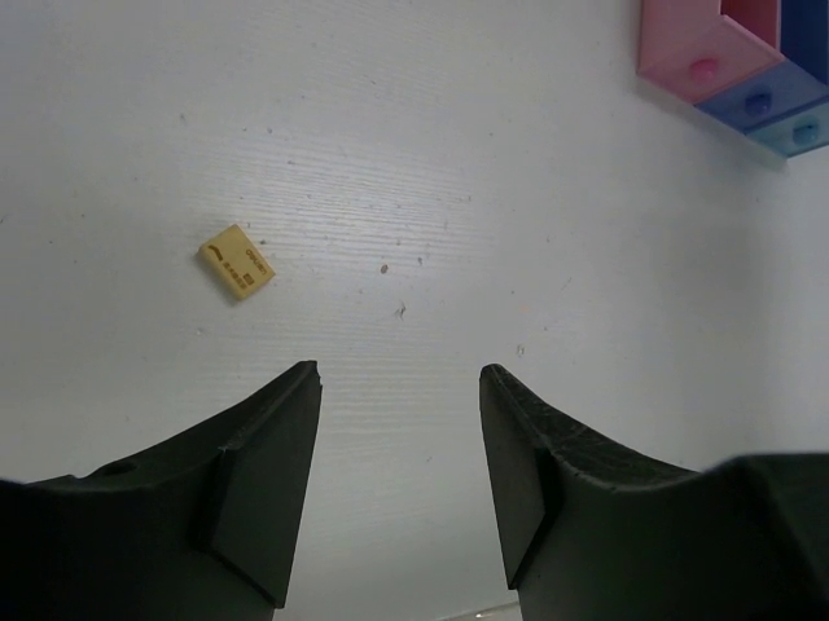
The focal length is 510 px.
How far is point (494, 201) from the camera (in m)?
0.337
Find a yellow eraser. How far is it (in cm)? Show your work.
Position in the image: (231, 252)
Edges: (216, 236), (258, 287)
Apparent size = sqrt((258 - 216)**2 + (287 - 236)**2) = 66 px
Physical size ~ 3.2 cm
Depth = focal length * physical size / apparent size = 510 * 3.2 / 66 = 24.7 cm
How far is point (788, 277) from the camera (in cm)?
48.9
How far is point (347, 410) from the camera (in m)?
0.279
